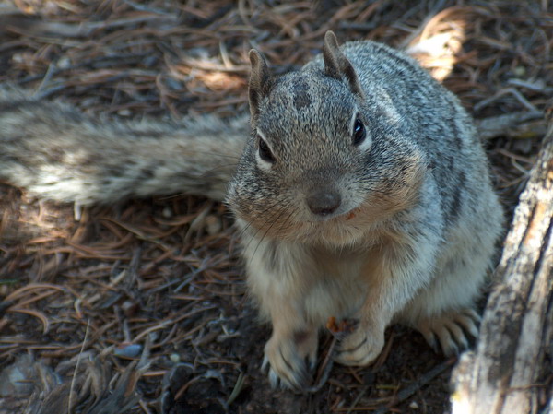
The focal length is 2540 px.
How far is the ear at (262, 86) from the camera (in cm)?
103.4
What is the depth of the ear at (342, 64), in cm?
103.4
